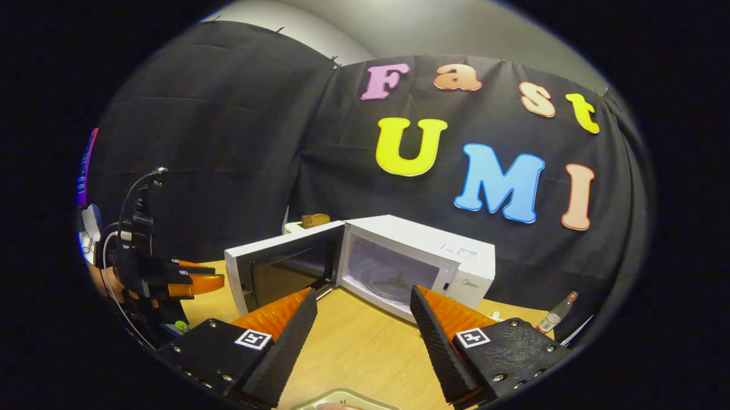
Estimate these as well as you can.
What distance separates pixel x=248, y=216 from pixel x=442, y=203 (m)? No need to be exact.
About 1.13 m
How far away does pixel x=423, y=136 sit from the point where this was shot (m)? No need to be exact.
About 0.76 m
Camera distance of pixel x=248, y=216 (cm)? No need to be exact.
About 109 cm
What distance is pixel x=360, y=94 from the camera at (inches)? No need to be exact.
About 37 in
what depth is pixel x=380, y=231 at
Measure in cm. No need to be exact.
About 48 cm
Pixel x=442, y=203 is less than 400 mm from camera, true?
No
